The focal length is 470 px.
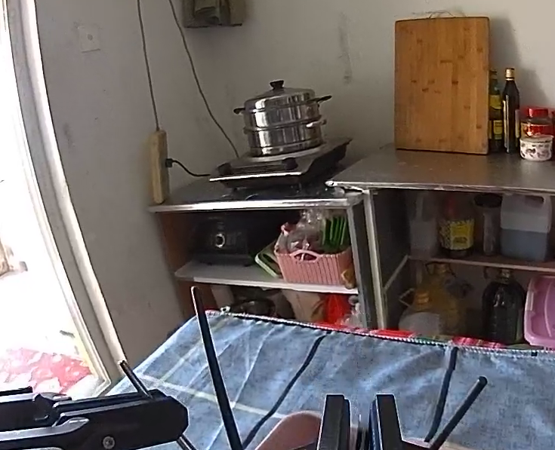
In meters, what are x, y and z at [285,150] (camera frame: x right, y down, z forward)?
(0.019, -0.220, 1.359)

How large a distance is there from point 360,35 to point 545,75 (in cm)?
61.1

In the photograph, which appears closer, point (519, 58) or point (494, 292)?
point (519, 58)

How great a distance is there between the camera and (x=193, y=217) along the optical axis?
63.16 inches

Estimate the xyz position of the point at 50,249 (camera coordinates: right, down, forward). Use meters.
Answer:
(-0.707, 0.051, 1.323)

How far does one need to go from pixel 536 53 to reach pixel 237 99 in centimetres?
108.2

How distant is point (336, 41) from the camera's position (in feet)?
4.952

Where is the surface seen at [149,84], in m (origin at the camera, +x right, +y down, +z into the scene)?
(-0.431, -0.467, 1.451)

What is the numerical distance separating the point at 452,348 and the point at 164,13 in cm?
145.7

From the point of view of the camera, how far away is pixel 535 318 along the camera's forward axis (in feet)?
3.630

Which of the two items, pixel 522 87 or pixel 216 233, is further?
pixel 216 233

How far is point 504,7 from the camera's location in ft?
3.914

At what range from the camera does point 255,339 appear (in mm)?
562

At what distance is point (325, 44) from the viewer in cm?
153.2

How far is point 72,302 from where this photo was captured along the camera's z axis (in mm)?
1374

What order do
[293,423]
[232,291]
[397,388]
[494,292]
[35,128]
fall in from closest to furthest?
1. [293,423]
2. [397,388]
3. [35,128]
4. [494,292]
5. [232,291]

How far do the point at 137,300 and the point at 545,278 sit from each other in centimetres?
129.8

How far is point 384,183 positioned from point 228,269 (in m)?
0.634

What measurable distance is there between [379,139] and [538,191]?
694 mm

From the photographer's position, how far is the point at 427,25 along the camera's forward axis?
51.67 inches

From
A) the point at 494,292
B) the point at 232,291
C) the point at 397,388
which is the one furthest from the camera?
the point at 232,291

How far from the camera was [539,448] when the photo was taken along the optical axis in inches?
12.24

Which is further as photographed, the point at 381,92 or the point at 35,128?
the point at 381,92
